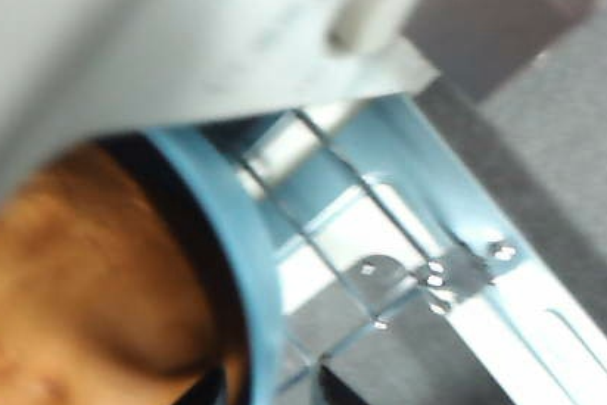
Does reaching the orange-tan potato mean moving the hand left or right?
Left
